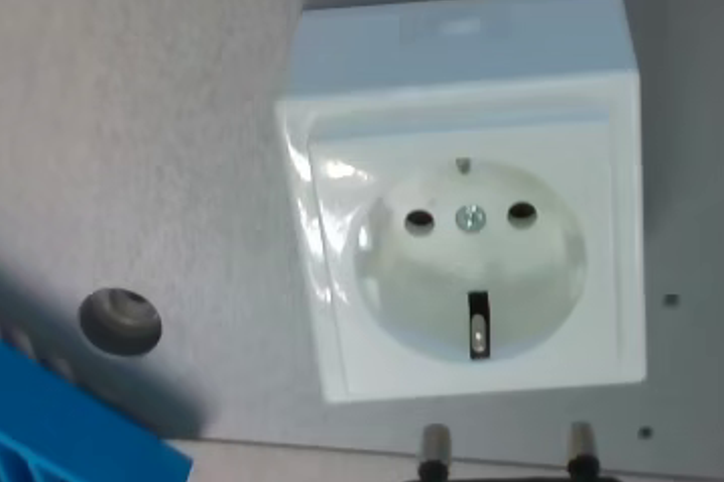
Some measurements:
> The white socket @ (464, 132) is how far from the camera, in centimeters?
Estimated at 20.2 cm.
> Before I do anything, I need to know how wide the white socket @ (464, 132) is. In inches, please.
Around 2.3 in across.
